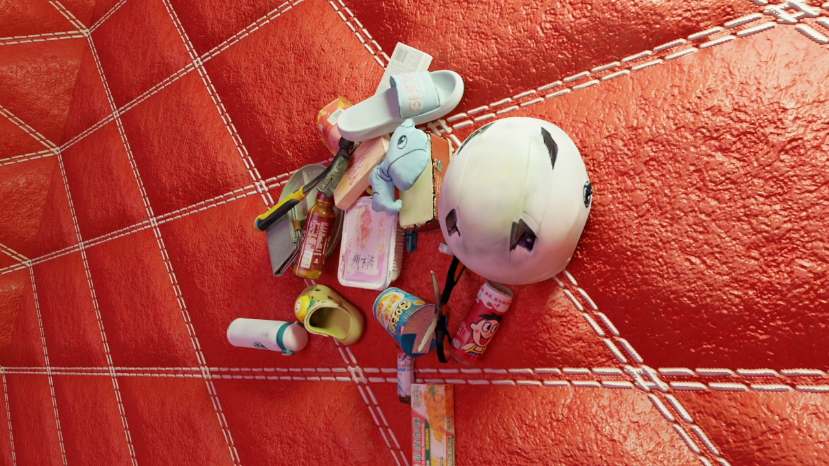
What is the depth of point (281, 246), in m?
1.266
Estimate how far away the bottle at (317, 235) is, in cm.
120.3
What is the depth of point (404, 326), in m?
0.987
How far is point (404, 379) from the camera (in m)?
1.048
